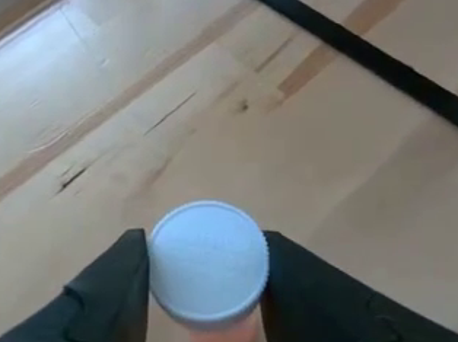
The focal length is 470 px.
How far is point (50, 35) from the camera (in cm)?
21.4
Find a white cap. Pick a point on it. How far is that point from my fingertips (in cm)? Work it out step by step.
Where the fingertips would meet: at (211, 255), depth ~ 11.0 cm
White cap: at (209, 248), depth ~ 9.3 cm
Ahead = object depth - fingertip depth = 9.3 - 11.0 = -1.7 cm
Right of the fingertips ~ -0.2 cm
Down from the fingertips ~ -0.4 cm
Distance = sqrt(ahead**2 + right**2 + down**2) = sqrt((-1.7)**2 + (-0.2)**2 + (-0.4)**2) = 1.8 cm
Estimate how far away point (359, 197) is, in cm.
16.5
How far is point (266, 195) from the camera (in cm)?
16.8
